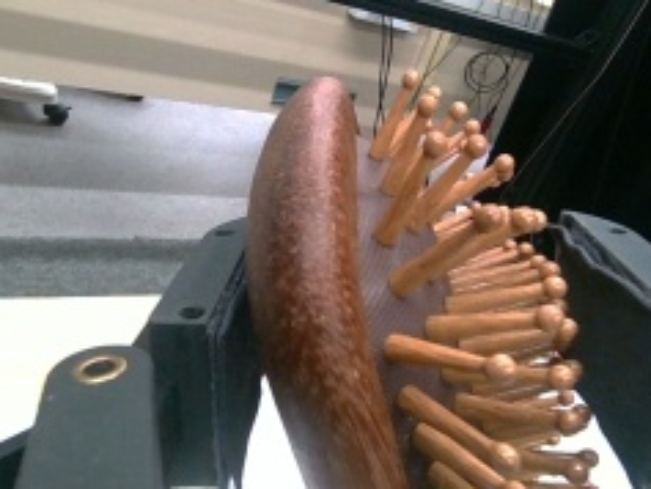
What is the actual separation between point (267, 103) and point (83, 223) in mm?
512

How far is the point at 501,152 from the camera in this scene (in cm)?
139.7

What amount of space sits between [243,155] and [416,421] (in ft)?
6.15

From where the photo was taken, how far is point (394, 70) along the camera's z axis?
1449 mm

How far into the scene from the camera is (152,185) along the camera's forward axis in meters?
1.62

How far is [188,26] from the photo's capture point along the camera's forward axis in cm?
123.3

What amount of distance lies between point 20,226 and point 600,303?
1.44 metres

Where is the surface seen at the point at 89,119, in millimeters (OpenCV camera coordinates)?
(-702, -374, 1798)

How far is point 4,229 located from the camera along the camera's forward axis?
4.331 feet

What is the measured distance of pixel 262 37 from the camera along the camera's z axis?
129.8 centimetres

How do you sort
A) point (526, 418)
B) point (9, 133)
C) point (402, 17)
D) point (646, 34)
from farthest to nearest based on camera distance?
point (9, 133) > point (646, 34) > point (402, 17) > point (526, 418)

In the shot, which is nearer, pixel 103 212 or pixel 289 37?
pixel 289 37

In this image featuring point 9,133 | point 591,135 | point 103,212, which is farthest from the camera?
point 9,133

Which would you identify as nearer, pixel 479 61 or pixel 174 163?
pixel 479 61

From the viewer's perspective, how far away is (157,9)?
119.3 centimetres

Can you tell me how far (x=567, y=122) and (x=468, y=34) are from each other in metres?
0.33

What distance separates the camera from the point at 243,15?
1254 mm

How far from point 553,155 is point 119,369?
4.460 ft

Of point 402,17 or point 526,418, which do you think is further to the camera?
point 402,17

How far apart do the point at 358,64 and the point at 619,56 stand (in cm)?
57.5

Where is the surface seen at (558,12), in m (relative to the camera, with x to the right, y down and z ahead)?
(0.482, -0.479, 1.191)

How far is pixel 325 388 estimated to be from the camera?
67mm

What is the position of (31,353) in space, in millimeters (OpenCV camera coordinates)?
(-151, 56, 315)
